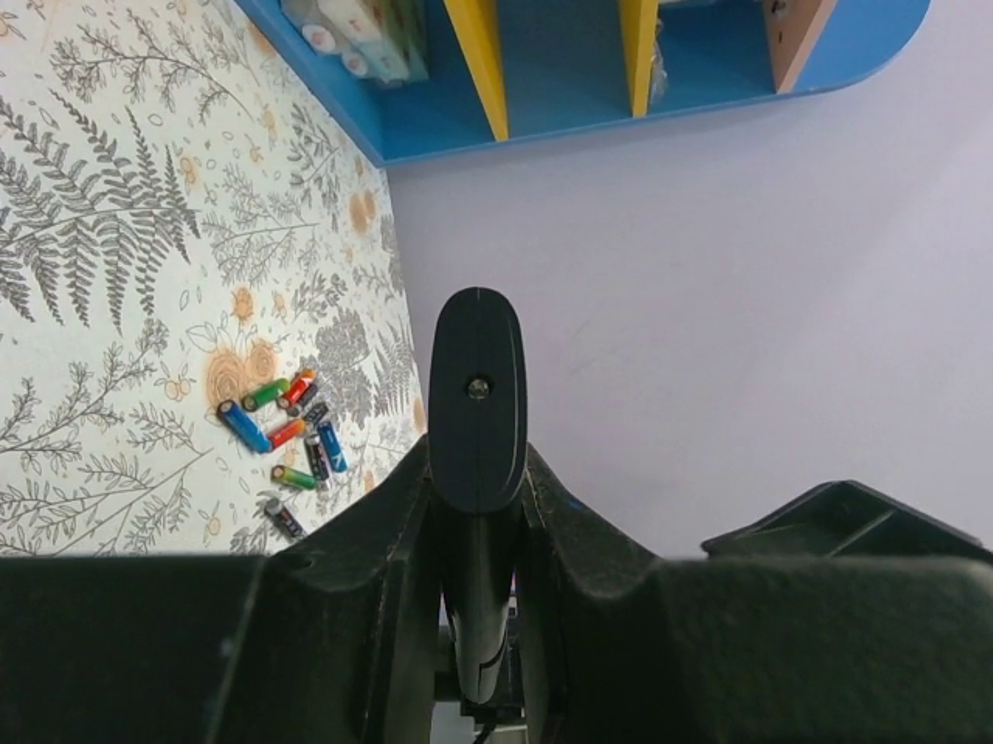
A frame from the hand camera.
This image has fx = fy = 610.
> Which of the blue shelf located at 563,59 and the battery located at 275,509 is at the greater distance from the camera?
blue shelf
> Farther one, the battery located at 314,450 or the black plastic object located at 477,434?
battery
